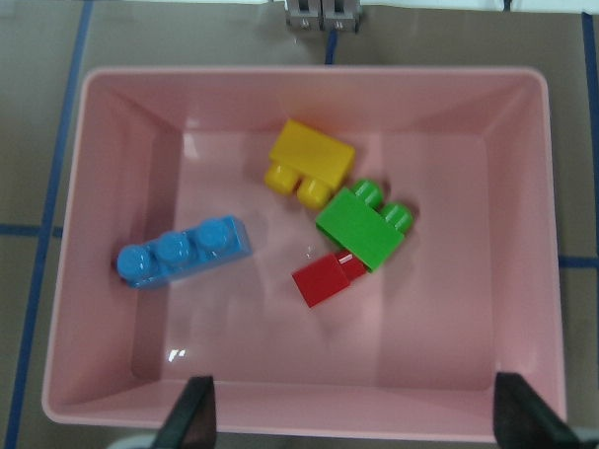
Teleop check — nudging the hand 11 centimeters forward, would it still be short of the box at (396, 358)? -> yes
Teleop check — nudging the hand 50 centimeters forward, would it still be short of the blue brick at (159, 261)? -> no
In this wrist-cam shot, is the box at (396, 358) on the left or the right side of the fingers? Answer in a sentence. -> Relative to the end effector, the box at (396, 358) falls on the right.
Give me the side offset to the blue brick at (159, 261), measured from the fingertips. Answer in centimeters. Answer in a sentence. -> The off-center distance of the blue brick at (159, 261) from the gripper centerline is 13.6 centimeters to the left.
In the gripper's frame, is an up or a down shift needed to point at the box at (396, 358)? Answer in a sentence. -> For pointing at the box at (396, 358), the required vertical shift in the gripper's own frame is down.
